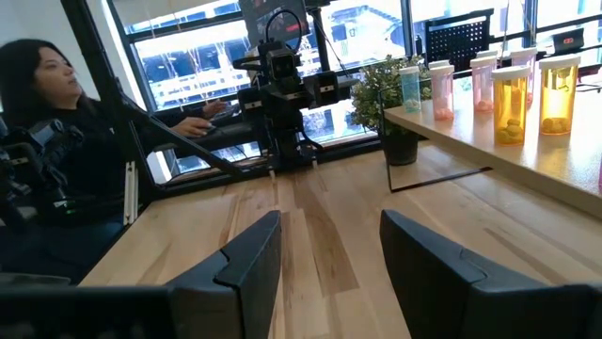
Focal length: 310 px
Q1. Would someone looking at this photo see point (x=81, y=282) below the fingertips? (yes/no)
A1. Yes.

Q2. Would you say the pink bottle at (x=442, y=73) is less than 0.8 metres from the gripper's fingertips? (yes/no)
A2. yes

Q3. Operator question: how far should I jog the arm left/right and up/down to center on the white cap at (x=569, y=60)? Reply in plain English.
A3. That's 0.192 metres to the right and 0.053 metres up.

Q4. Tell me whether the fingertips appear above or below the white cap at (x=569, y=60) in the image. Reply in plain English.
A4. The fingertips appear below the white cap at (x=569, y=60) in the image.

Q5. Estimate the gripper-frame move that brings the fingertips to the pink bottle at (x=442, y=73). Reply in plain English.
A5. The hand-frame displacement from the fingertips to the pink bottle at (x=442, y=73) is 0.154 metres to the right, 0.036 metres up and 0.292 metres forward.

